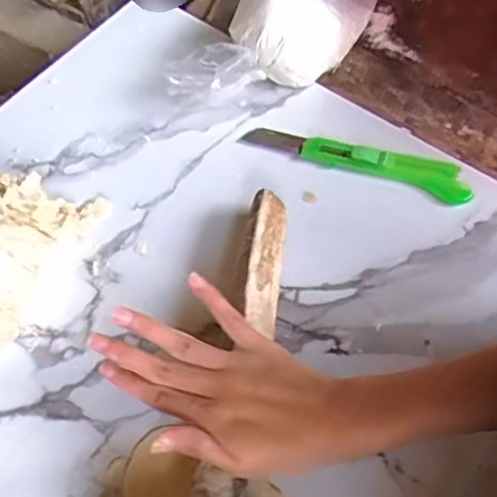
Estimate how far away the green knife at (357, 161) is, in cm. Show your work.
Edges: (255, 130), (473, 198)
True span across the line of sight ≈ 18.9 cm
Apparent span = √((473 − 255)² + (198 − 130)²) = 228 px
Focal length ≈ 630 px
Depth = focal length × true span / apparent span = 630 × 18.9 / 228 = 52.2 cm
